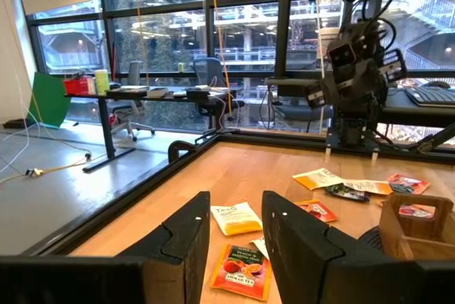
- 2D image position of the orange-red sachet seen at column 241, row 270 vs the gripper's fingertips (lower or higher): Lower.
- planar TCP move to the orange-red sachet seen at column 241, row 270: Right by 23 mm; down by 185 mm.
